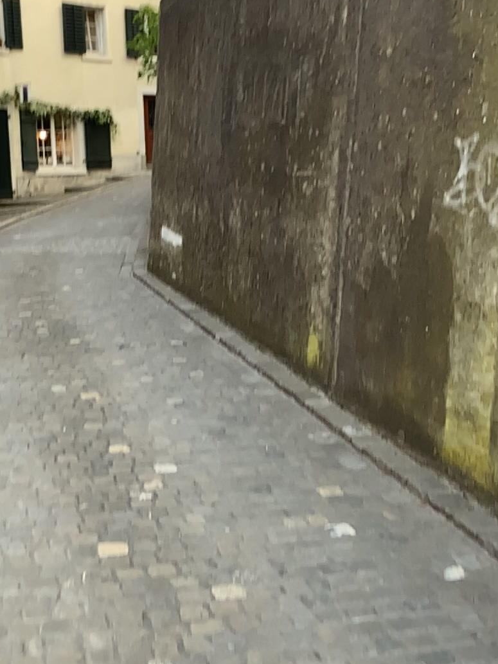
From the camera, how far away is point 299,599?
10.8 ft

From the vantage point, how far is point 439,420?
4.41 metres

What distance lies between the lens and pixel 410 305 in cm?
470

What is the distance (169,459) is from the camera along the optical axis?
463 centimetres

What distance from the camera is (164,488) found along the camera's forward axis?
14.0 feet

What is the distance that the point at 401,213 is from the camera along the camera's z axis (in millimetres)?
4810

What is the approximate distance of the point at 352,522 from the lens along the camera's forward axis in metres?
3.94

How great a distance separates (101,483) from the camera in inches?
169
